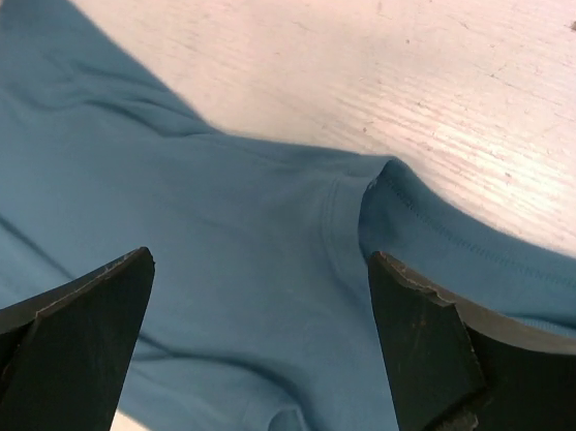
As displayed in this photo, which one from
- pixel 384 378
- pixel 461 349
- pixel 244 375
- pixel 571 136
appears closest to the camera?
pixel 461 349

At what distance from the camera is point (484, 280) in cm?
23.7

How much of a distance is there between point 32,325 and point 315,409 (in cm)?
23.6

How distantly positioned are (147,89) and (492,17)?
21.9 centimetres

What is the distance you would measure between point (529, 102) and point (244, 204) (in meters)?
0.18

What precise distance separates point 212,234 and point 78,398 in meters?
0.19

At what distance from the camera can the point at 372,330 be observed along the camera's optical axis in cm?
25.8

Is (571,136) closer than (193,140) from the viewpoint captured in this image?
Yes

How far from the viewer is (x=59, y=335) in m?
0.09

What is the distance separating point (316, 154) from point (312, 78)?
0.05 m

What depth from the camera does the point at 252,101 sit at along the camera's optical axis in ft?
0.86

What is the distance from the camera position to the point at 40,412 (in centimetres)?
7.9

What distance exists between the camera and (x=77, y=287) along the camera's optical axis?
101 mm

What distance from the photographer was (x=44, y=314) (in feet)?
0.27

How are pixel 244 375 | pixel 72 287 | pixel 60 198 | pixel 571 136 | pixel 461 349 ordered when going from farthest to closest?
pixel 60 198, pixel 244 375, pixel 571 136, pixel 72 287, pixel 461 349

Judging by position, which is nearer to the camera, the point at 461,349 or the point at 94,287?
the point at 461,349

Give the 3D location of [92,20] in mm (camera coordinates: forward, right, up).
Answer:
(287, -142, 142)

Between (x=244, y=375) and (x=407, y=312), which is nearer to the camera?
(x=407, y=312)

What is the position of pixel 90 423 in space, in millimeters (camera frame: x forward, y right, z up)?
(100, -50, -53)

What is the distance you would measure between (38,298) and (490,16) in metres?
0.25

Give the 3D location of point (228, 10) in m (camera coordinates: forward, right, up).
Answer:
(0.260, -0.039, 0.132)

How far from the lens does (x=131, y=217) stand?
0.971ft

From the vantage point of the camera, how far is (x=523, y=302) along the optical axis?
0.762 ft
